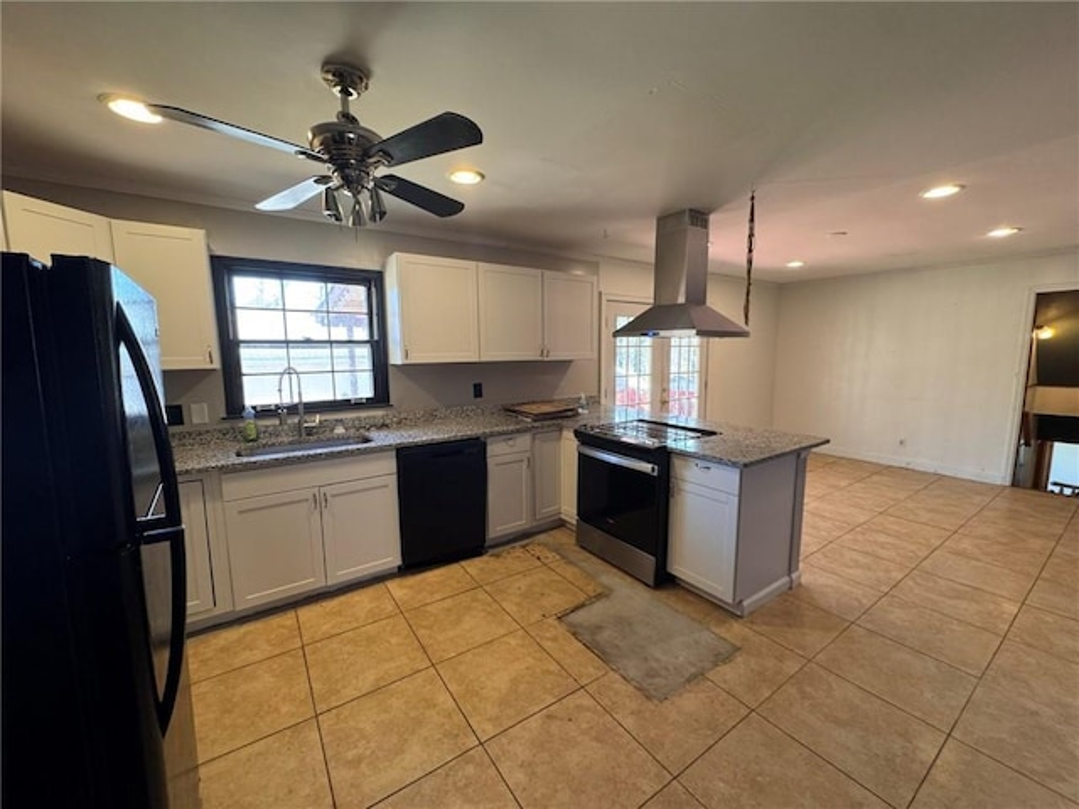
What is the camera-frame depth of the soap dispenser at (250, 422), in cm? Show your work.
Opposite edges: (247, 405), (251, 442)
Real size across the line of sight ≈ 22.8 cm
Size in pixels = √((251 - 247)² + (442 - 405)²) = 37 px
Focal length ≈ 450 px
Distance from the camera = focal length · real size / size in pixels = 450 · 22.8 / 37 = 277.3 cm
